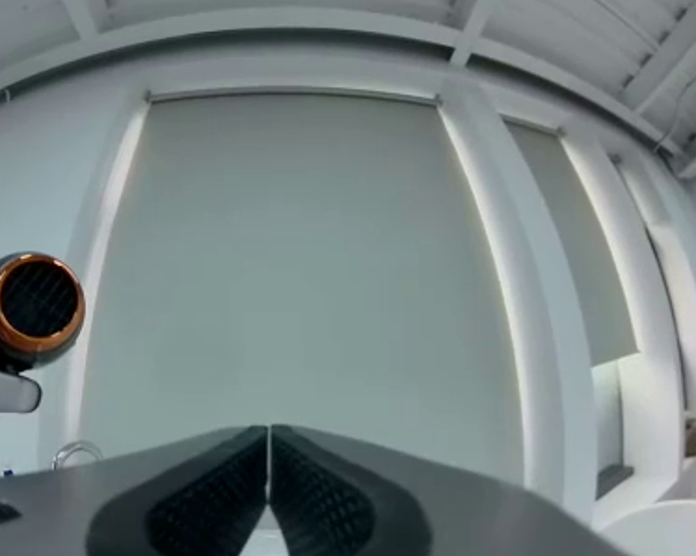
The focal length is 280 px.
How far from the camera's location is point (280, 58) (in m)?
1.017

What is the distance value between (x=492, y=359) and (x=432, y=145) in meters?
0.935

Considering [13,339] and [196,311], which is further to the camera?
[196,311]

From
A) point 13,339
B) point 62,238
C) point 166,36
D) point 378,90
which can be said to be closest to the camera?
point 13,339

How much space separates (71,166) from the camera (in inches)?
24.30

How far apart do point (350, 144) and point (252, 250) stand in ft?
2.070

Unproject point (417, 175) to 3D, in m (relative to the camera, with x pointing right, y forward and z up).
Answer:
(0.300, 1.162, 0.420)

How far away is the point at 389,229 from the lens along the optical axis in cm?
102.6

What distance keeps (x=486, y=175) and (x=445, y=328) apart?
679 mm

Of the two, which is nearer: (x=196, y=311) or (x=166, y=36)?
(x=196, y=311)

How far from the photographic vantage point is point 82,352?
57.2 cm

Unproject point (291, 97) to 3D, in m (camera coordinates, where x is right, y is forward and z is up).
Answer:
(-0.222, 1.145, 0.831)

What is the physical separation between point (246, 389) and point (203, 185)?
713 millimetres

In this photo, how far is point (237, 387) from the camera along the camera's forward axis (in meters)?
0.705

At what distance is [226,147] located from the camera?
3.141 ft

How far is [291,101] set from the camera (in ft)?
3.719

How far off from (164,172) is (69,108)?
1.844 ft

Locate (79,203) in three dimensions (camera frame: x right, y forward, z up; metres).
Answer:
(-0.803, 0.591, 0.241)

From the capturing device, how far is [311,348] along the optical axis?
805mm

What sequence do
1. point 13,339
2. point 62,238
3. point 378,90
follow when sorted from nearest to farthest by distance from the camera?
1. point 13,339
2. point 62,238
3. point 378,90

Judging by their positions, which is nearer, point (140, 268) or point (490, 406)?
point (140, 268)

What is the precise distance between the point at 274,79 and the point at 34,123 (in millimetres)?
1101

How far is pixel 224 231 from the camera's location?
842mm
